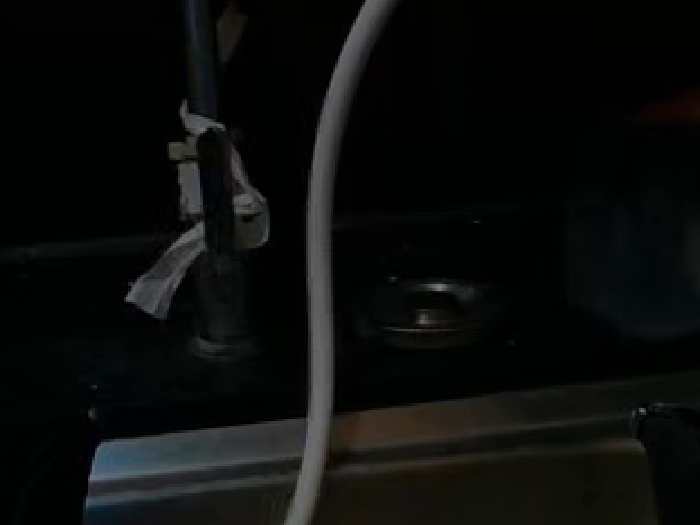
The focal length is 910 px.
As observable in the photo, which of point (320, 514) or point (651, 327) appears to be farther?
point (651, 327)

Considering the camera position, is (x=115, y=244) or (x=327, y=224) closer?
(x=327, y=224)

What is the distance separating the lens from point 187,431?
0.398 metres

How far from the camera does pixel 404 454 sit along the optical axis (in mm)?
398

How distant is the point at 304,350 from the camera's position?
16.97 inches

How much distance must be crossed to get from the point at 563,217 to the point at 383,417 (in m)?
0.147

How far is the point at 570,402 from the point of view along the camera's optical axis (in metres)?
0.421

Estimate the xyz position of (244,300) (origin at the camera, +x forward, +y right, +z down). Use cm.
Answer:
(40.8, -4.8, 1.7)

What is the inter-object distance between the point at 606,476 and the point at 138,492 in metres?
0.206

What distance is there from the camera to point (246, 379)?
416 millimetres

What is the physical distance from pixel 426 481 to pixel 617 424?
92 millimetres

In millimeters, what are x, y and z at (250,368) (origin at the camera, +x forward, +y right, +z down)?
(422, -47, 49)

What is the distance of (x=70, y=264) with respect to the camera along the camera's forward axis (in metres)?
0.445

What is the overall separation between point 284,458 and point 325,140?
14.0 centimetres

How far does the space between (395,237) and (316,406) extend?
0.121 meters

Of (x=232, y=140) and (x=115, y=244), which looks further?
(x=115, y=244)

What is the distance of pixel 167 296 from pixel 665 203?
23.4 centimetres

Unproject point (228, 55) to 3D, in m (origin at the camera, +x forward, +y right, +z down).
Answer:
(0.425, -0.058, -0.097)

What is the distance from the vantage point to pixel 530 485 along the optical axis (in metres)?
0.402

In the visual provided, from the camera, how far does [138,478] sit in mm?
382

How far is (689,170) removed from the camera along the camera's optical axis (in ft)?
1.405
